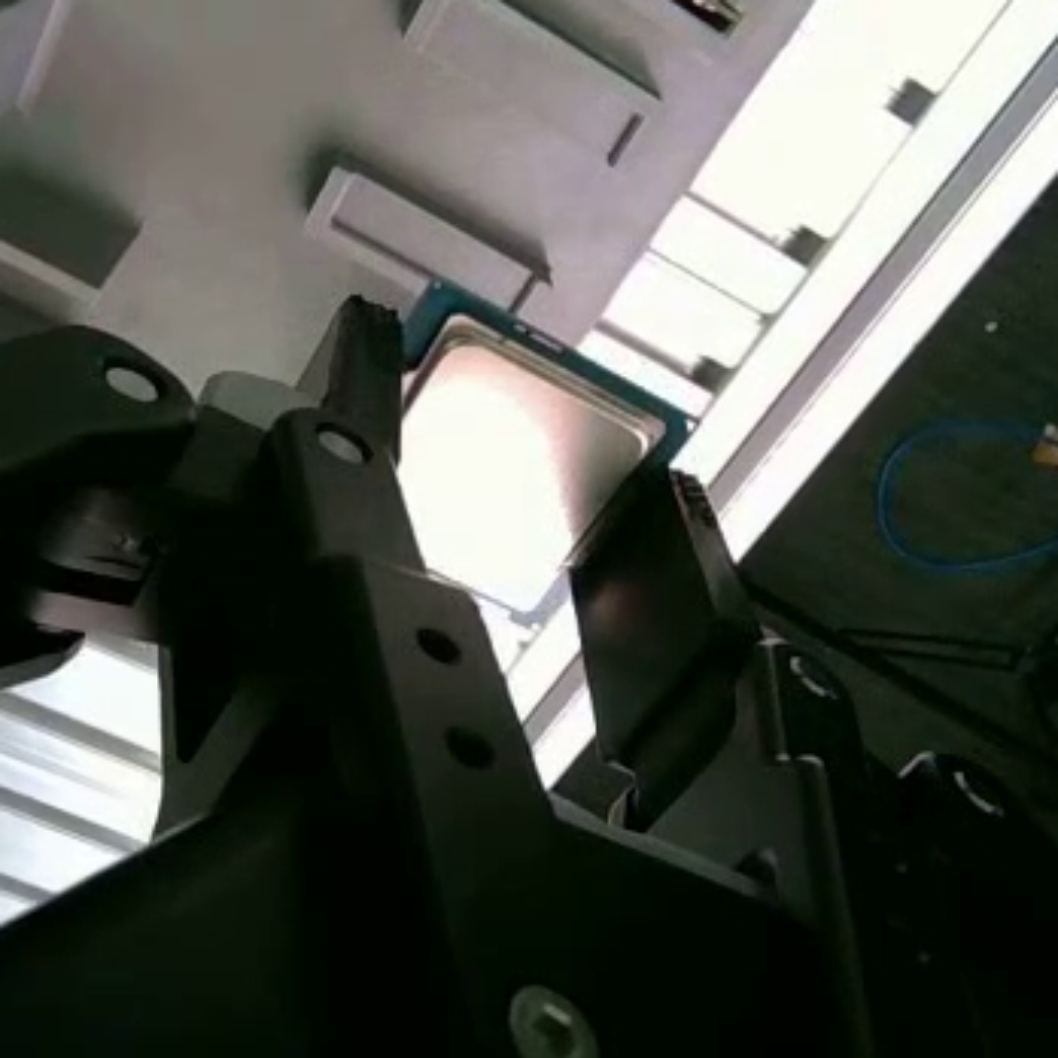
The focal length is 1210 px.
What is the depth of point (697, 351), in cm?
31.3
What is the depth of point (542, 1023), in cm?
6.5
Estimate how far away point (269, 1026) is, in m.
0.066
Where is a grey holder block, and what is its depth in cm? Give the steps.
Location: (463, 28)
Edge pixels: (421, 3), (638, 133)
Span in the image = √((638 − 421)² + (133 − 3)²) = 253 px
True span ≈ 5.5 cm
Distance = focal length × true span ÷ span in the image = 1210 × 5.5 ÷ 253 = 26.3 cm
